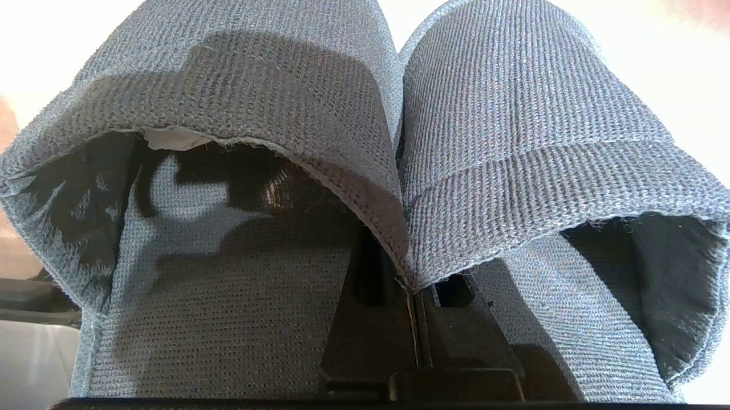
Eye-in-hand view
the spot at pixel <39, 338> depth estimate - 11 inches
